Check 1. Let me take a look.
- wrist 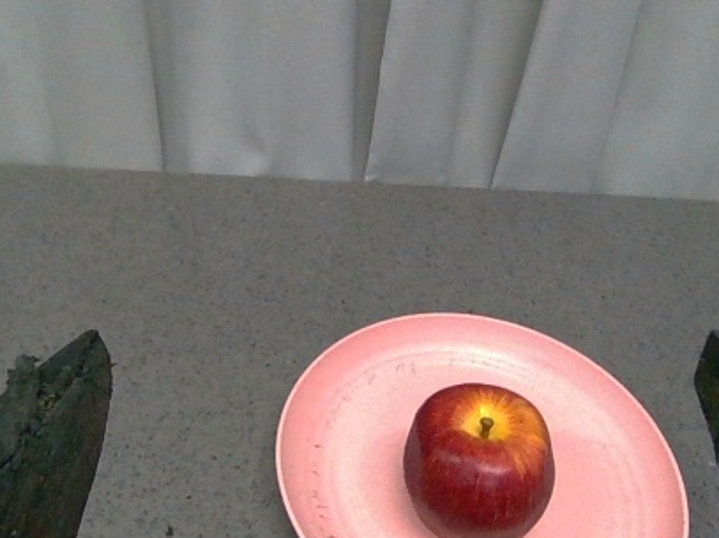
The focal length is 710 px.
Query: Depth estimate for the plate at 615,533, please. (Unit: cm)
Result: 40.0 centimetres
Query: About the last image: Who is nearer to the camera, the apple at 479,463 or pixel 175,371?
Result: The apple at 479,463
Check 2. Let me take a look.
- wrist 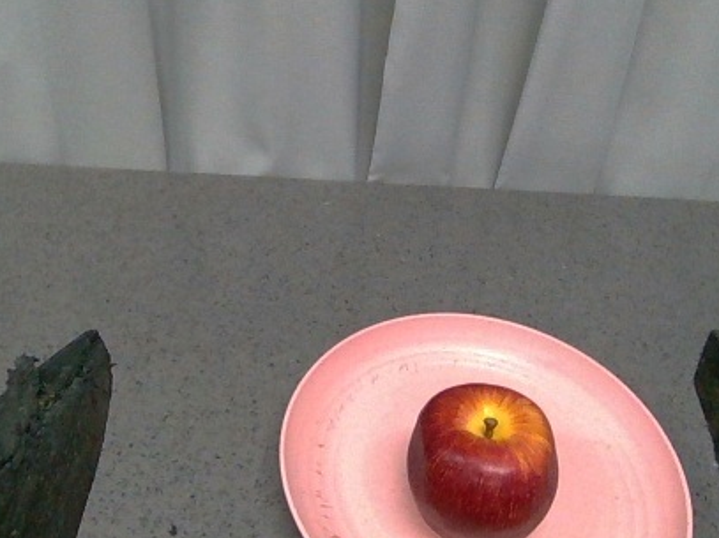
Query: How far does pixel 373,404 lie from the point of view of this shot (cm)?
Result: 45.8 centimetres
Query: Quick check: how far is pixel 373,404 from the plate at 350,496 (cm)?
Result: 6.9 centimetres
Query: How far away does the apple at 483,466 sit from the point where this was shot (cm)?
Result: 34.5 centimetres
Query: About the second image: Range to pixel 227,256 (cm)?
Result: 58.8 centimetres
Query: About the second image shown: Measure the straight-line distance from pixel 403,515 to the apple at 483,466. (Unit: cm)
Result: 7.6 centimetres
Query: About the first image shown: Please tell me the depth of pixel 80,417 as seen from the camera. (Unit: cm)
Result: 8.7 centimetres
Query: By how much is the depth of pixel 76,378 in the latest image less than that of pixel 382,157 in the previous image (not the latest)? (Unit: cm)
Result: 60.5 centimetres
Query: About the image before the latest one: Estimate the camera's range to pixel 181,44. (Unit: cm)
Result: 62.8 centimetres
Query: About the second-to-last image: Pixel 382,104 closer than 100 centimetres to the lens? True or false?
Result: True
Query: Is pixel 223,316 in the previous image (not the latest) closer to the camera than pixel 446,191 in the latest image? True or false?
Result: True
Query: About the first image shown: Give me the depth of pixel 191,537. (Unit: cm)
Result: 38.3 centimetres
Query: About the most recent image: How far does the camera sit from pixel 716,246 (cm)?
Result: 66.2 centimetres
